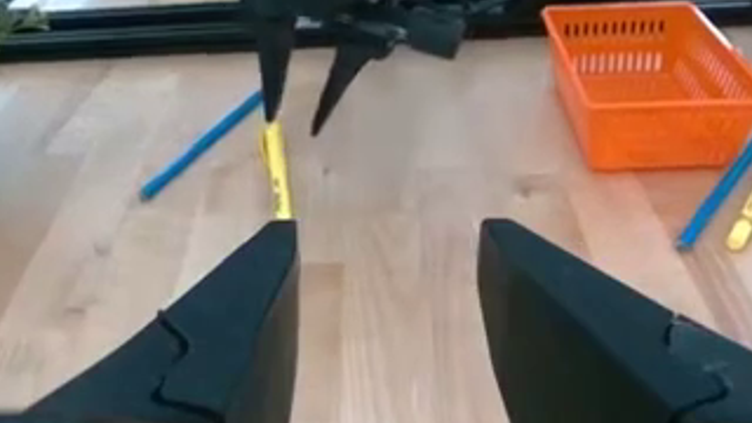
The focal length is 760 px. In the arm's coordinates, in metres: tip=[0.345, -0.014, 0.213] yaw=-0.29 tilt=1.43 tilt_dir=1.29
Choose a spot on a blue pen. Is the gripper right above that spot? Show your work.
Blue pen: at (703, 224)
Spot straight below the gripper: below the image
Offset right in the image ~ 0.195 m
Offset up in the image ~ 0.273 m
Image right, in the arm's axes = (cos(yaw), sin(yaw)) = (cos(-0.29), sin(-0.29)) = (0.958, -0.286)
Image up, in the arm's axes = (-sin(yaw), cos(yaw)) = (0.286, 0.958)
Move = offset right * image right + offset up * image up = 0.195 * (0.958, -0.286) + 0.273 * (0.286, 0.958) = (0.265, 0.206) m
Target = tip + move = (0.345, -0.014) + (0.265, 0.206) = (0.610, 0.192) m
Length of the move = sqrt(0.265**2 + 0.206**2) = 0.336 m
Lined up (within 0.02 m)? 0.336 >= 0.02, so no
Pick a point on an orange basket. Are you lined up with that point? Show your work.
Orange basket: at (640, 121)
Spot straight below the gripper: below the image
Offset right in the image ~ 0.170 m
Offset up in the image ~ 0.322 m
Image right, in the arm's axes = (cos(yaw), sin(yaw)) = (cos(-0.29), sin(-0.29)) = (0.958, -0.286)
Image up, in the arm's axes = (-sin(yaw), cos(yaw)) = (0.286, 0.958)
Move = offset right * image right + offset up * image up = 0.170 * (0.958, -0.286) + 0.322 * (0.286, 0.958) = (0.255, 0.260) m
Target = tip + move = (0.345, -0.014) + (0.255, 0.260) = (0.600, 0.246) m
Length of the move = sqrt(0.255**2 + 0.260**2) = 0.364 m
Lined up (within 0.02 m)? 0.364 >= 0.02, so no
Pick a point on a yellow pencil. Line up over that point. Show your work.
Yellow pencil: at (276, 158)
Spot straight below the gripper: below the image
Offset right in the image ~ -0.059 m
Offset up in the image ~ 0.364 m
Image right, in the arm's axes = (cos(yaw), sin(yaw)) = (cos(-0.29), sin(-0.29)) = (0.958, -0.286)
Image up, in the arm's axes = (-sin(yaw), cos(yaw)) = (0.286, 0.958)
Move = offset right * image right + offset up * image up = -0.059 * (0.958, -0.286) + 0.364 * (0.286, 0.958) = (0.048, 0.366) m
Target = tip + move = (0.345, -0.014) + (0.048, 0.366) = (0.393, 0.352) m
Length of the move = sqrt(0.048**2 + 0.366**2) = 0.369 m
Lined up before moving (within 0.02 m)? 0.369 >= 0.02, so no
